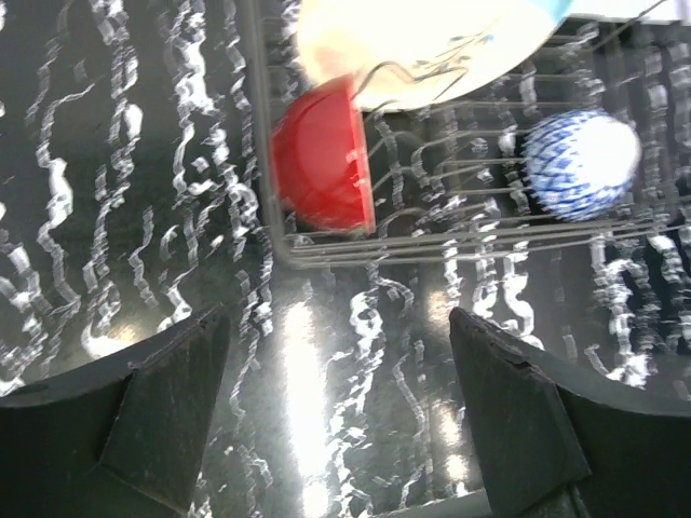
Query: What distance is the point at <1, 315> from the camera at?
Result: I'd say 31.2 centimetres.
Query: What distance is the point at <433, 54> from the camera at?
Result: I'd say 34.6 centimetres.
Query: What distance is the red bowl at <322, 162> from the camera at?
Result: I'd say 27.0 centimetres.
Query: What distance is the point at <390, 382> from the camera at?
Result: I'd say 39.1 centimetres.
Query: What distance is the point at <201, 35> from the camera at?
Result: I'd say 37.2 centimetres.
